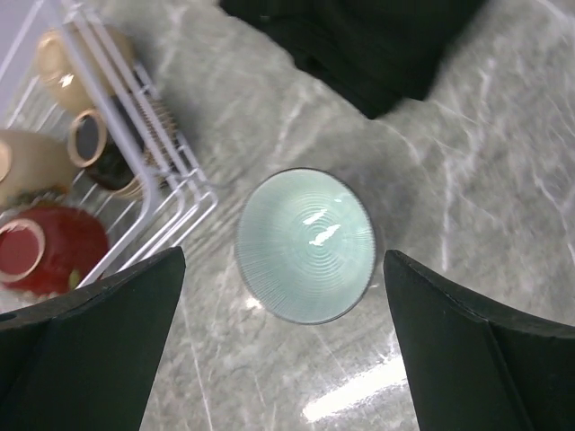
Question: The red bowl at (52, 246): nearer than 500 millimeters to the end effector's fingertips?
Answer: yes

